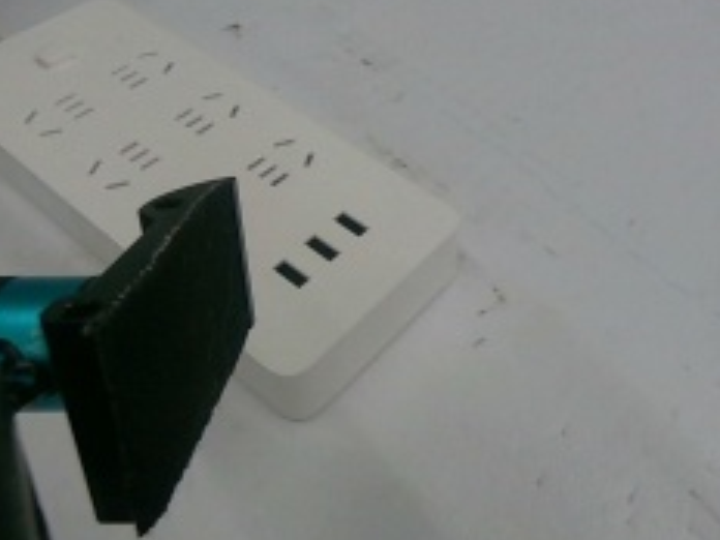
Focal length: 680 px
> How far from the camera would you say the power strip at column 197, row 141 is?
1) 2.6 inches 2) 5.2 inches 3) 10.4 inches
3
> Compare the depth of the surface at column 507, row 460 and the surface at column 581, row 215; which is closer to the camera?
1) the surface at column 581, row 215 2) the surface at column 507, row 460
2
> does the surface at column 35, row 110 sit closer to the lens than the surface at column 398, row 463 does
1) Yes 2) No
2
> What is the depth value of the surface at column 355, row 181?
1) 15.1 inches 2) 9.7 inches
2
